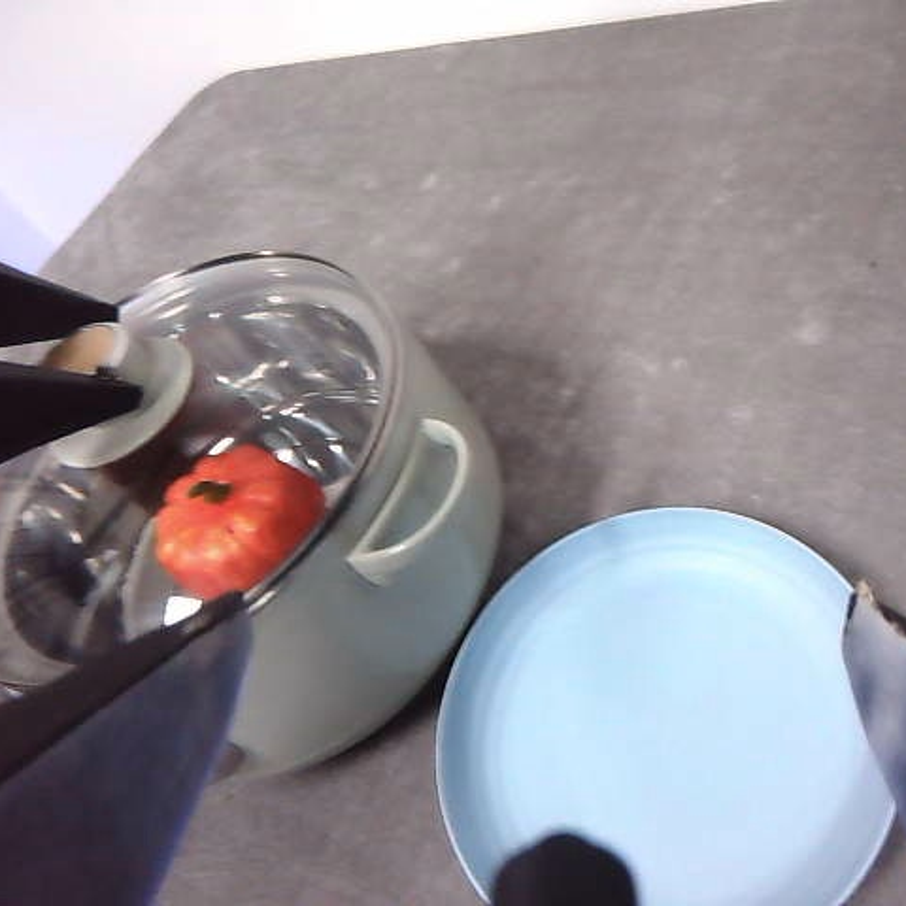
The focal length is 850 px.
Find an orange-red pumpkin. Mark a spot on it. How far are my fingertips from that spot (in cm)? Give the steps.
Where the fingertips would meet: at (550, 614), depth ≈ 13.4 cm
Orange-red pumpkin: at (236, 520), depth ≈ 39.7 cm
Ahead = object depth - fingertip depth = 39.7 - 13.4 = 26.3 cm
Right of the fingertips ≈ -14.6 cm
Down from the fingertips ≈ 0.7 cm
Straight-line distance = √(ahead² + right² + down²) = √(26.3² + (-14.6)² + 0.7²) = 30.1 cm
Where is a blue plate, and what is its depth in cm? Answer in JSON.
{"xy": [669, 708], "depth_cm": 38.3}
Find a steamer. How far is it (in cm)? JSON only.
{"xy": [376, 612], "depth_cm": 36.1}
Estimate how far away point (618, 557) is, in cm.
42.4
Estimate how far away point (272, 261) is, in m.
0.443
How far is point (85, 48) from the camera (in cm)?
100.9
